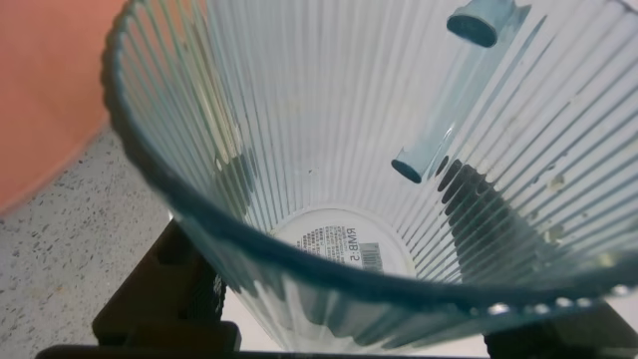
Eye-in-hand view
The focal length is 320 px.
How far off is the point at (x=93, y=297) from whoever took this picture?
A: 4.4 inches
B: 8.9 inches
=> B
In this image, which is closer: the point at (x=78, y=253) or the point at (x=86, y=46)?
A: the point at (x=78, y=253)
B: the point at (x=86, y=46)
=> B
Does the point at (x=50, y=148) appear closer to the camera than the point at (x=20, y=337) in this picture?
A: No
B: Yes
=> B
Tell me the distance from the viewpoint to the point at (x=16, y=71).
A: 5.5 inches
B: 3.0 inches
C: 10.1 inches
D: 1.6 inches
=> B
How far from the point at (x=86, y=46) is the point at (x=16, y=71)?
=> 0.6 inches
